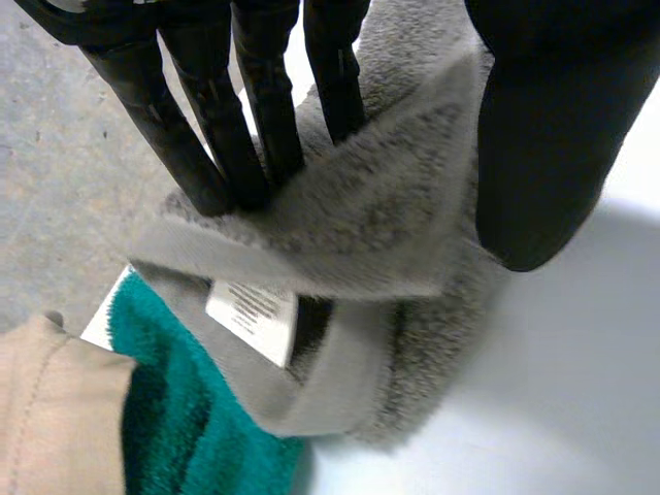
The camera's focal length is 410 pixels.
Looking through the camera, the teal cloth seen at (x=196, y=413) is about 6.4 inches away.
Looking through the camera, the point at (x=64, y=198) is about 18.8 inches away.
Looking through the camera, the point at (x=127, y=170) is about 19.8 inches away.
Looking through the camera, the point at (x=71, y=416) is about 5.5 inches away.
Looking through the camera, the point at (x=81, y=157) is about 18.7 inches away.
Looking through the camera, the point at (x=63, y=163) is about 18.4 inches away.
